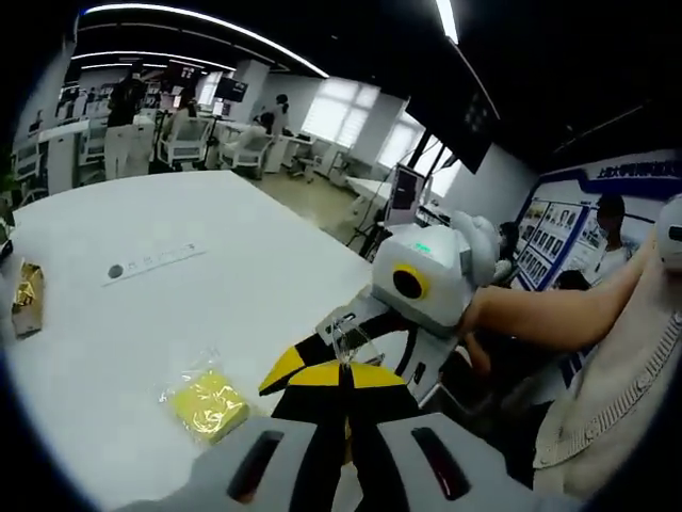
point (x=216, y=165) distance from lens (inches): 111.4
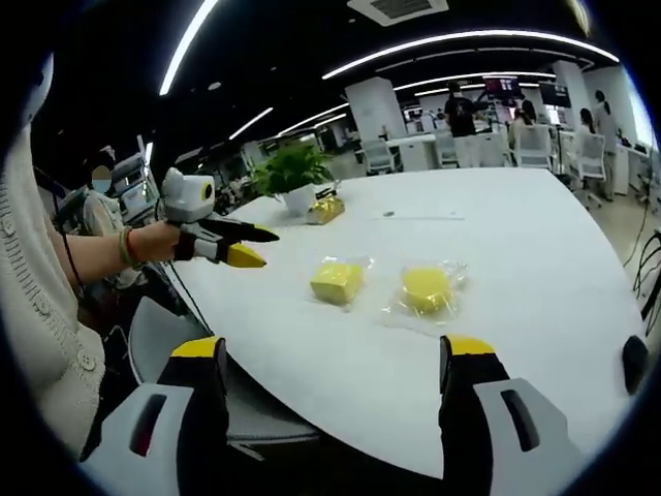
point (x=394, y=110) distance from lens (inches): 182.9
